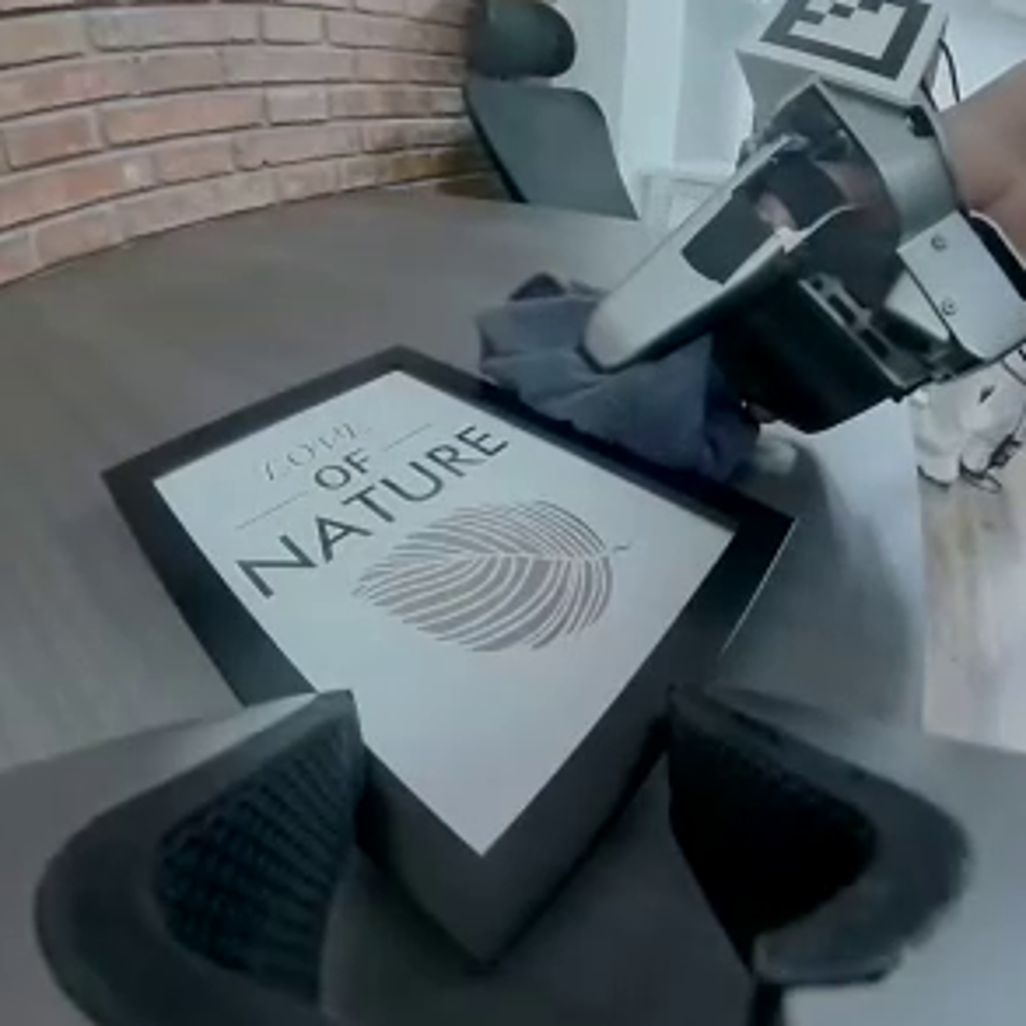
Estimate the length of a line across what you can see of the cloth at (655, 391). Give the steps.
Physical size ≈ 12.1 cm
Edge pixels: (481, 313), (755, 437)
Apparent size = √((755 - 481)² + (437 - 313)²) = 301 px
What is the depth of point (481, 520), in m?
0.176
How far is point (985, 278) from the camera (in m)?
0.133
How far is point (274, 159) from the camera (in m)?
0.703
